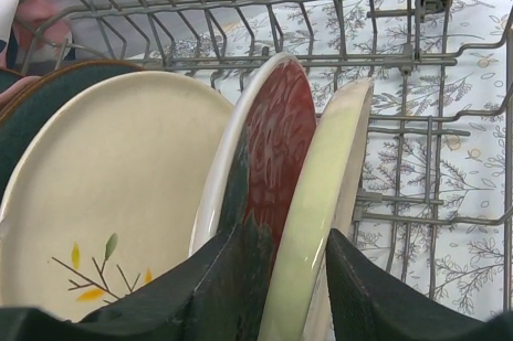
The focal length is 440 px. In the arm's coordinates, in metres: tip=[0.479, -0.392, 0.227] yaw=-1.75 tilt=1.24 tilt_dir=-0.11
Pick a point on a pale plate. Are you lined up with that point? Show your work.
Pale plate: at (101, 200)
Going straight down, the gripper lands at: (281, 237)
Error right in the picture ≈ -0.107 m
Error up in the picture ≈ 0.035 m
Picture right, in the arm's axes = (cos(yaw), sin(yaw)) = (cos(-1.75), sin(-1.75)) = (-0.178, -0.984)
Picture up, in the arm's axes = (-sin(yaw), cos(yaw)) = (0.984, -0.178)
Move = error right · picture right + error up · picture up = -0.107 · (-0.178, -0.984) + 0.035 · (0.984, -0.178) = (0.053, 0.099) m
New position = tip + move = (0.479, -0.392) + (0.053, 0.099) = (0.532, -0.293) m
Distance to move = √(0.053² + 0.099²) = 0.112 m
Lined up (within 0.02 m)? 0.112 ≥ 0.02, so no
